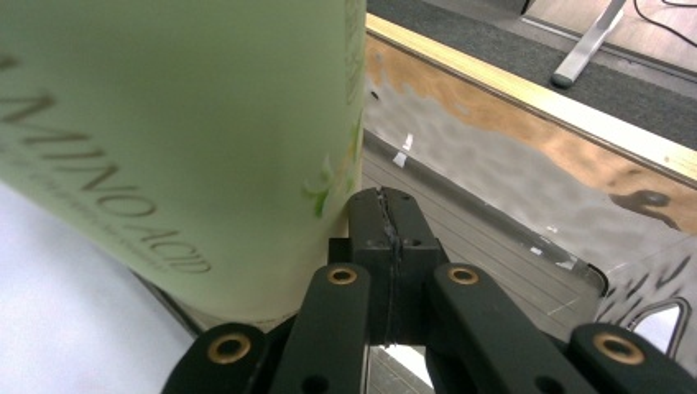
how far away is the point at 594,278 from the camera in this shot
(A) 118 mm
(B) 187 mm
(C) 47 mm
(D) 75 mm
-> (B)
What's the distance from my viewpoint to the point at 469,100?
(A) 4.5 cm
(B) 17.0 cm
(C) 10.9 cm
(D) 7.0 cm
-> (B)
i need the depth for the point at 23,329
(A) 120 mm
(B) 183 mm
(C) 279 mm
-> (B)
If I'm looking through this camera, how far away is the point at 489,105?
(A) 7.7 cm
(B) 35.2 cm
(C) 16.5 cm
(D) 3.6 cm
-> (C)
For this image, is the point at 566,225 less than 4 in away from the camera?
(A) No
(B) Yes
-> (A)
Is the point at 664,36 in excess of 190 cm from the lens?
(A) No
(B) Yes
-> (A)
